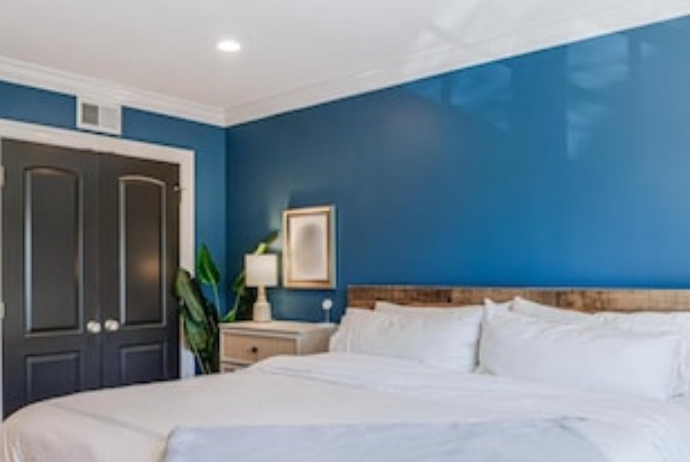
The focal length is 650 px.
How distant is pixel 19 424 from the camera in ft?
7.31

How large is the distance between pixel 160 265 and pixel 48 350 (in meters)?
0.96

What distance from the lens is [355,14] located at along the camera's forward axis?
3277 millimetres

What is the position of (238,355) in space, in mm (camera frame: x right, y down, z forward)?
(-699, 830, 4267)

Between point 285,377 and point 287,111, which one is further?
point 287,111

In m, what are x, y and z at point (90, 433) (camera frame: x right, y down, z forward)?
(-0.78, 0.62, 1.97)

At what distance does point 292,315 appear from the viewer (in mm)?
4739

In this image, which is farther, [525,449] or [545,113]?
[545,113]

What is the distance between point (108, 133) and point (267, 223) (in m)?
1.24

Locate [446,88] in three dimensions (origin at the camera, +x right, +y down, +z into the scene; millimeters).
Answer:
(598, -817, 3840)

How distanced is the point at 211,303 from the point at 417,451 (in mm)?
3550

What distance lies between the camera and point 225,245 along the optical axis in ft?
17.0

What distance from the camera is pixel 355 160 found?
4.32 meters

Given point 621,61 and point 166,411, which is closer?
point 166,411

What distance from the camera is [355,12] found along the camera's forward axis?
325cm

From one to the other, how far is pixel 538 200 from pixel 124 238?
277cm

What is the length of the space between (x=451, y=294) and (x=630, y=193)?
1.09m

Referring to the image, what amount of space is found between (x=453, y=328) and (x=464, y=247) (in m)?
0.72

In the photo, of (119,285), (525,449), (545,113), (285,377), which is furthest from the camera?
(119,285)

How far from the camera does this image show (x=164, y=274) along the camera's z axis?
4.76 metres

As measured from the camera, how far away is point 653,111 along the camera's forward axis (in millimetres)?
3032

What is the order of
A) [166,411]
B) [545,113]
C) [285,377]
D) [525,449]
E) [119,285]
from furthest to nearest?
[119,285] > [545,113] > [285,377] > [166,411] > [525,449]

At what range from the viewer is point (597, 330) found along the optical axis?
268 cm
